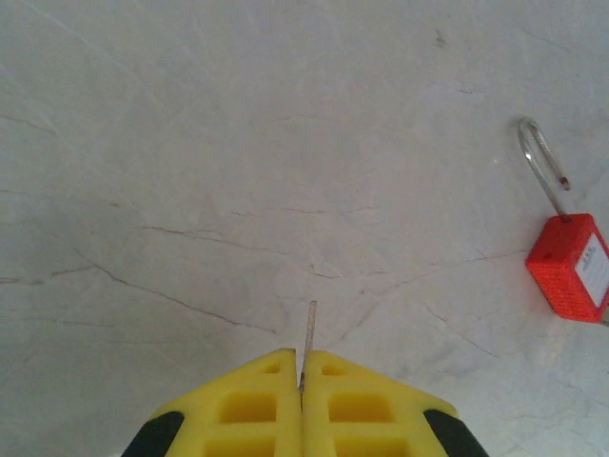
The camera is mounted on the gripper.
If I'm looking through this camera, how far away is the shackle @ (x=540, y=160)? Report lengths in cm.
20.8

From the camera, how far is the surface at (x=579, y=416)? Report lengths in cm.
22.1

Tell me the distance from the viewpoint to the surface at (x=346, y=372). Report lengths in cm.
7.7

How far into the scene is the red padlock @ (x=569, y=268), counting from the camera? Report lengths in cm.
18.1

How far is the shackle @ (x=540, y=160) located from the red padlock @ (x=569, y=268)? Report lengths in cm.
6.3

